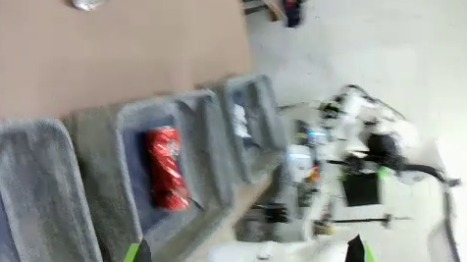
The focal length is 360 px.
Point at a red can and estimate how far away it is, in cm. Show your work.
Position in the image: (170, 189)
Opposite edges: (160, 128), (173, 210)
Span in the image = sqrt((173 - 160)**2 + (210 - 128)**2) = 83 px
Real span ~ 12.4 cm
Distance from the camera = focal length * real span / span in the image = 360 * 12.4 / 83 = 53.8 cm
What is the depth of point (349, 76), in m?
3.316
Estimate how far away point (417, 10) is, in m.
2.867
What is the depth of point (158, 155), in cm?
50.7
